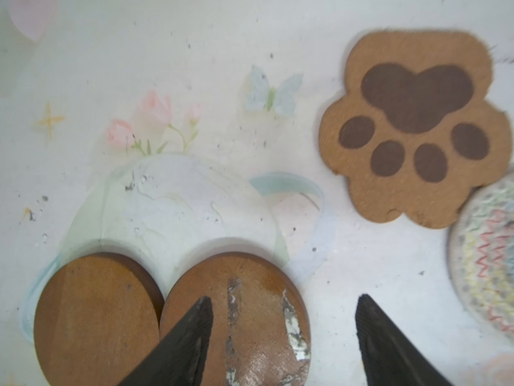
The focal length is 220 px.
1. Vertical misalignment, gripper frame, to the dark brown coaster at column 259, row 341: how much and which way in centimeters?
Down 7 centimetres
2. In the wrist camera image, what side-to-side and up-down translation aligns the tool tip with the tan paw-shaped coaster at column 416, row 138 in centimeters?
Right 9 centimetres / up 5 centimetres
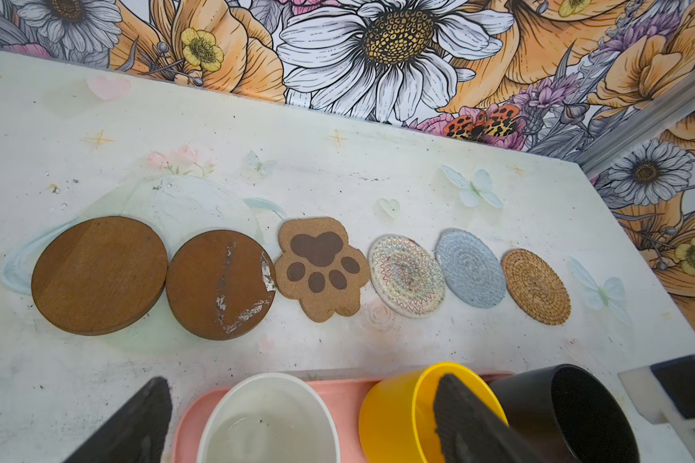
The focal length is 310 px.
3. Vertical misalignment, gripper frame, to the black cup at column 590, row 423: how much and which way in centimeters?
Down 19 centimetres
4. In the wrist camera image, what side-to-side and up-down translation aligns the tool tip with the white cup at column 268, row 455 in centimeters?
Left 3 centimetres / down 19 centimetres
